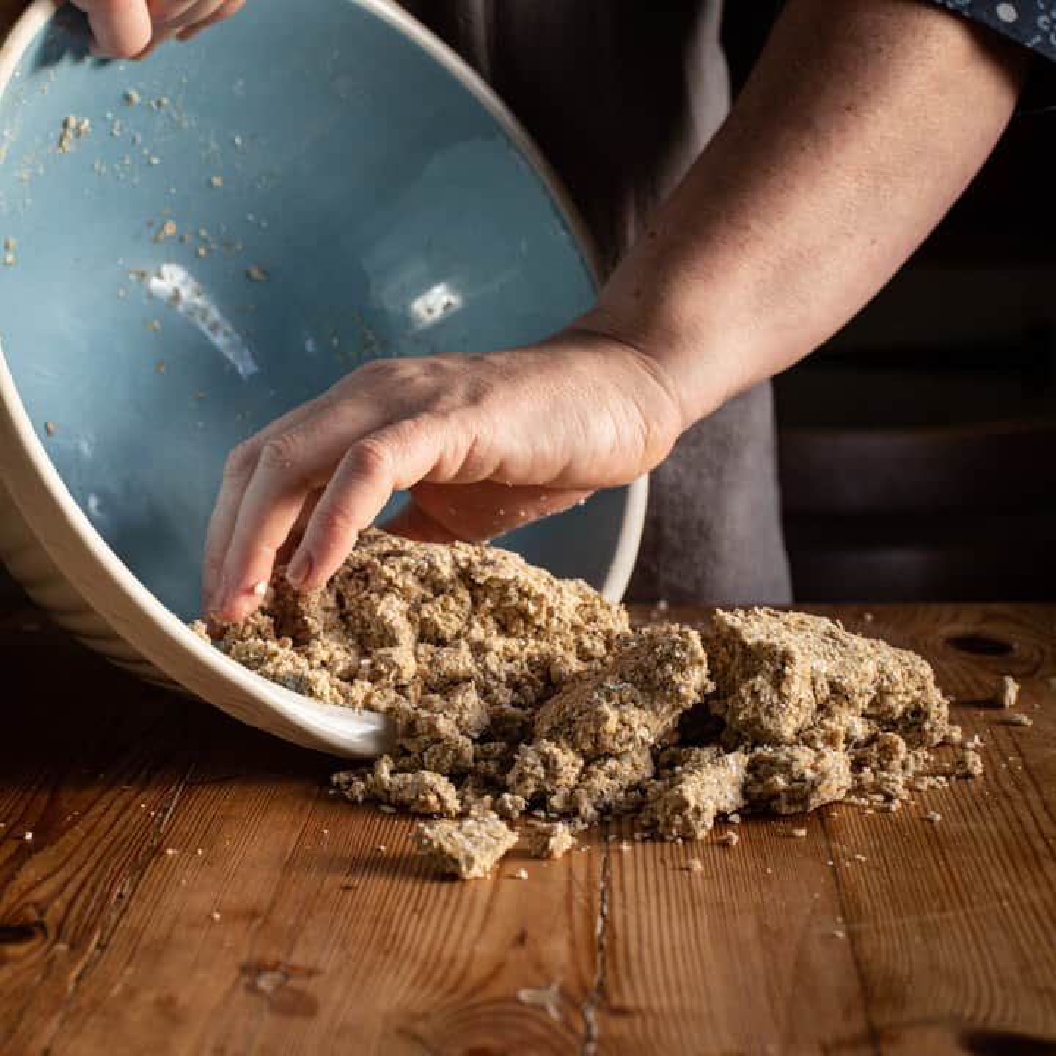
The distance from the camera to the dough crumb @ 467,845 is 0.76 m.
The distance from the camera to point 298,716 is 0.80 m.
The distance from the camera to point 231,393 is 1.01 m.
The distance from the camera to the dough pile on table @ 588,701 is 0.82 m.
The distance from the camera to point 489,751 is 0.83 m.
The distance from the camera to point 209,360 is 1.01 m.
The straight-line distance between the dough pile on table @ 588,701 and the dough crumb @ 467,845 is 0.09 m.
